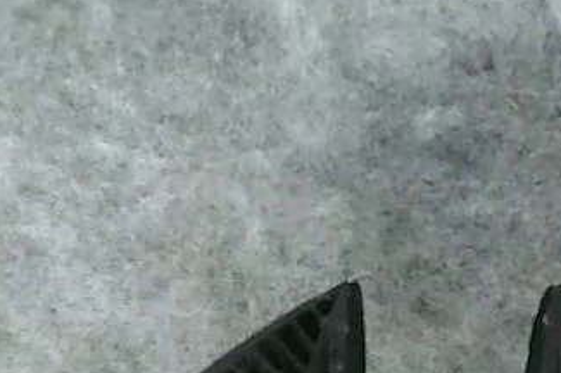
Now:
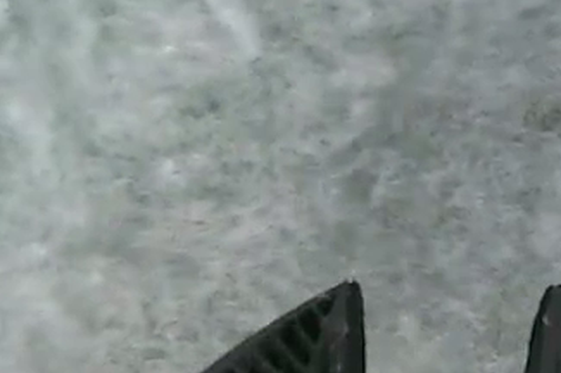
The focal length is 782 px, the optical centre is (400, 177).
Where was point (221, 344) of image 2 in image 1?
[409, 315]
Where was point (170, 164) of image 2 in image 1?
[422, 114]
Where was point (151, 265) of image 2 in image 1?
[366, 211]
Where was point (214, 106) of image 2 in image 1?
[489, 68]
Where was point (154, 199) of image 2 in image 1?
[394, 144]
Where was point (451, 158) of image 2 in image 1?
out of view
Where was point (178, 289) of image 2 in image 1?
[385, 245]
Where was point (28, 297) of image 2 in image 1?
[229, 204]
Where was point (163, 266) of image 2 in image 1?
[378, 217]
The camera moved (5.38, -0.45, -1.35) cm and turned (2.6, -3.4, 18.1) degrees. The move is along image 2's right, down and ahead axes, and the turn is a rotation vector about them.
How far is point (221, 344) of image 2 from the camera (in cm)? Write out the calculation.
Same point in image 1: (409, 315)
Lens distortion: small
Corrected for the turn = (409, 315) rotated by (-2.6, 3.4, -18.1) degrees = (504, 335)
Parallax in x = 504 - 221 = 283 px
Pixels from centre = 504 - 400 = 104 px
Depth = (focal length * move right - pixels from centre * move ahead) / parallax = (782 * 5.38 - 104 * (-1.35)) / 283 = (4207.16 - (-140.4)) / 283 = 4347.56 / 283 = 15.4 cm
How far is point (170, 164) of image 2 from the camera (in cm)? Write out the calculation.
Same point in image 1: (422, 114)
Lens distortion: small
Corrected for the turn = (422, 114) rotated by (-2.6, 3.4, -18.1) degrees = (453, 138)
Parallax in x = 453 - 170 = 283 px
Pixels from centre = 453 - 400 = 53 px
Depth = (focal length * move right - pixels from centre * move ahead) / parallax = (782 * 5.38 - 53 * (-1.35)) / 283 = (4207.16 - (-71.55)) / 283 = 4278.71 / 283 = 15.1 cm
